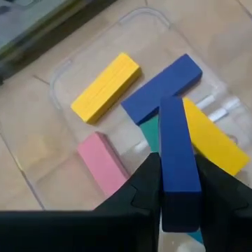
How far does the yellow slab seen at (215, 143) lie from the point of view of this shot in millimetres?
about 179 millimetres
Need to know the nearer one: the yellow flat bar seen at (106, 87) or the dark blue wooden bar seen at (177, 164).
the dark blue wooden bar
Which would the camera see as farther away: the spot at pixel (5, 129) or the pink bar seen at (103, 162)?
the spot at pixel (5, 129)
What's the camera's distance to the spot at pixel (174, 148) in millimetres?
about 95 millimetres
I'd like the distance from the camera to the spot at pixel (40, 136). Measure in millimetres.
about 243 millimetres
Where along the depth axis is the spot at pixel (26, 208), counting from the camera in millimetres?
about 236 millimetres
